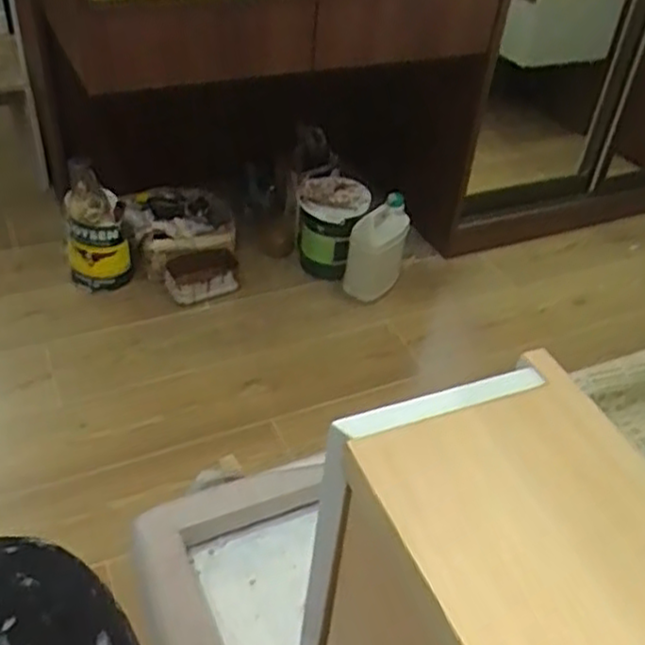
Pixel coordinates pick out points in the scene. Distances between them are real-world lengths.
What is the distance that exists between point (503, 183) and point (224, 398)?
1.069 m

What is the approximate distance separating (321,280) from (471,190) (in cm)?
49.1

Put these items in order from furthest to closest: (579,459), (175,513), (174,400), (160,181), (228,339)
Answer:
(160,181)
(228,339)
(174,400)
(175,513)
(579,459)

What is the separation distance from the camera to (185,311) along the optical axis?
69.85 inches

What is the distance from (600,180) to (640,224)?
0.185m

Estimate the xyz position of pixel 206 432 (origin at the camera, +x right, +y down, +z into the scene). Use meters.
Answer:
(-0.239, 0.227, 1.497)

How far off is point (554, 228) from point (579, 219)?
9.6 cm

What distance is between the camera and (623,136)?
2160 mm

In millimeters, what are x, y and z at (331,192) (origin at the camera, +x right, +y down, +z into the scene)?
(22, -325, 1817)

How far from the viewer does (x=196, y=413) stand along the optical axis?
1.526 m

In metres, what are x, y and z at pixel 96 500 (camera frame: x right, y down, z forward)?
(-0.417, 0.328, 1.335)

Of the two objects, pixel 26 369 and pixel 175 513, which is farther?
pixel 26 369

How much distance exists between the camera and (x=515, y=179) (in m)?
2.157

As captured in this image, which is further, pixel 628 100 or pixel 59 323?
pixel 628 100

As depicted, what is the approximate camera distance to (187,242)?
73.66 inches

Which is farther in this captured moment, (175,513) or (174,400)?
(174,400)

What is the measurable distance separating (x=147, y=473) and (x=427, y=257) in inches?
39.41

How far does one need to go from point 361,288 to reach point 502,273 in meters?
0.435

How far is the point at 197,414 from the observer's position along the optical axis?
1.527 m

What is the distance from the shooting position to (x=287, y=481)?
90.5 centimetres

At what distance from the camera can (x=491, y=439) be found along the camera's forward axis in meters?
0.494

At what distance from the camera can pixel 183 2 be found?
1296 millimetres

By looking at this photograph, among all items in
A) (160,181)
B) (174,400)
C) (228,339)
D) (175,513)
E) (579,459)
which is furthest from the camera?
(160,181)
